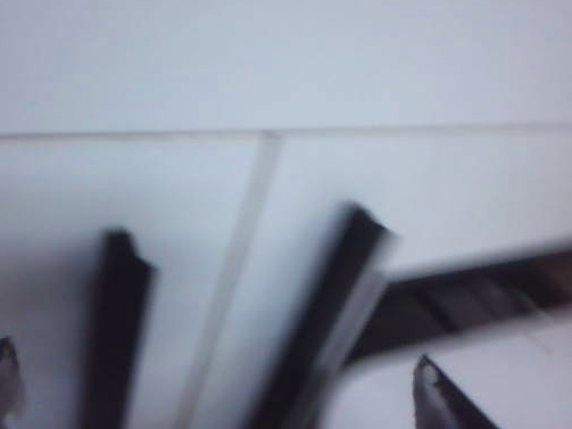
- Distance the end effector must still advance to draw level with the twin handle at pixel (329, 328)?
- 6.0 centimetres forward.
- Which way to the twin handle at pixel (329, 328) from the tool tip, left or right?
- Easy: right.
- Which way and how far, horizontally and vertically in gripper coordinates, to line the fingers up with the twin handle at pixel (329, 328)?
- Move 3.1 centimetres right and 5.5 centimetres down.
